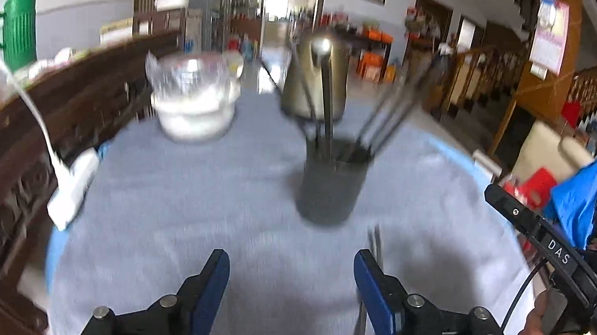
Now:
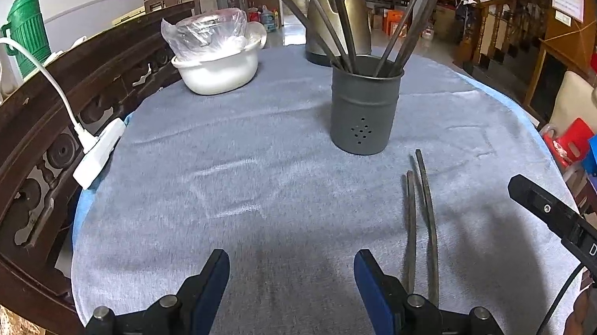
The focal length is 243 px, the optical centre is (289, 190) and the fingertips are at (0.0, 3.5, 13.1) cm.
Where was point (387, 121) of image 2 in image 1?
[351, 199]
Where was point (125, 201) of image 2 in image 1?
[100, 248]
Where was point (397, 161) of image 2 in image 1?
[356, 238]
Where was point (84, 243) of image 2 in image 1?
[61, 285]
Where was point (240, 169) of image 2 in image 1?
[211, 233]
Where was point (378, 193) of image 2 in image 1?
[335, 269]
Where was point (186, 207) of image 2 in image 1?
[159, 265]
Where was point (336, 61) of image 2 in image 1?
[311, 142]
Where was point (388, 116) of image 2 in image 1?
[353, 195]
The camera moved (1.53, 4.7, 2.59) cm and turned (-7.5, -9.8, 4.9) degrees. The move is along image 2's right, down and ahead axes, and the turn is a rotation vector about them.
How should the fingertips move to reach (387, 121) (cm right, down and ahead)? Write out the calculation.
Match in image 1: (351, 199)
Lens distortion: too large to triangulate
Depth ≈ 26.1 cm
Right of the camera ≈ 11.6 cm
Down from the camera ≈ -8.2 cm
From the fingertips = (right, down, depth) - fingertips = (11.6, -8.2, 26.1) - (0.0, 3.5, 13.1) = (11.6, -11.7, 13.0) cm
Between the fingers? no
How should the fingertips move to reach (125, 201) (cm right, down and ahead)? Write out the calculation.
Match in image 1: (100, 248)
Lens distortion: too large to triangulate
Depth ≈ 26.4 cm
Right of the camera ≈ -21.3 cm
Down from the camera ≈ 1.4 cm
From the fingertips = (right, down, depth) - fingertips = (-21.3, 1.4, 26.4) - (0.0, 3.5, 13.1) = (-21.3, -2.1, 13.3) cm
Between the fingers? no
